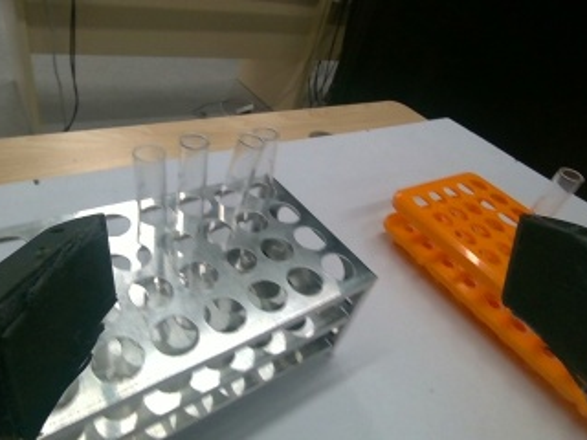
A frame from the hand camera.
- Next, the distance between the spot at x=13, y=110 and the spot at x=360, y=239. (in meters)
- about 1.744 meters
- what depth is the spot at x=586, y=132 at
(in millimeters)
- about 1040 millimeters
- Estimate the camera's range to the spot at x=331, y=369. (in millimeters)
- about 251 millimeters
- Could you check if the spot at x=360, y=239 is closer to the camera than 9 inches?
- no
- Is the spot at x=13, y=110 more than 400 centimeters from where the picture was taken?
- no
